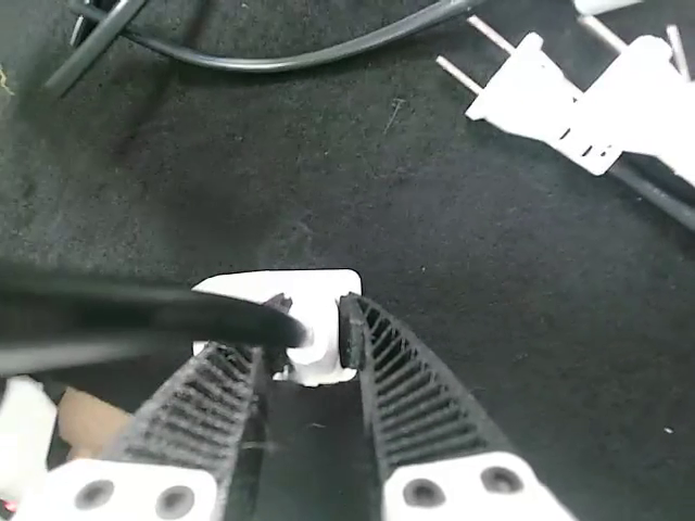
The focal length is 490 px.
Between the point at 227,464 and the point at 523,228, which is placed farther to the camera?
the point at 523,228

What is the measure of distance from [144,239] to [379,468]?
0.098m

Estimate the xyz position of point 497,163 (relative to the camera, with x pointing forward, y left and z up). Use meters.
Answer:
(0.123, -0.039, 0.022)

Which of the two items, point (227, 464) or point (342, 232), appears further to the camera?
point (342, 232)

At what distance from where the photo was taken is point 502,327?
0.431ft

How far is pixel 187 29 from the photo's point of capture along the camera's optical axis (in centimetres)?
12.9

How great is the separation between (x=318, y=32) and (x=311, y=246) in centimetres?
5.5

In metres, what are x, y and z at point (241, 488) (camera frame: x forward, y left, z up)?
(0.085, 0.017, -0.040)

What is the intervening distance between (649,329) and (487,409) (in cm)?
4.6

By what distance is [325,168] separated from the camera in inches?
5.14

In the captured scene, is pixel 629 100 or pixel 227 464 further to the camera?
pixel 629 100

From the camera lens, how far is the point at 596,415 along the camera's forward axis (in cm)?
13.2

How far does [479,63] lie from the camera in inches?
4.66

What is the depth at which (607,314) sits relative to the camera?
0.126 m

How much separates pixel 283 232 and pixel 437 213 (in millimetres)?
42

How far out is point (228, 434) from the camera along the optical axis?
0.086 meters

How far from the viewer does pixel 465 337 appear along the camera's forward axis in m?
0.134
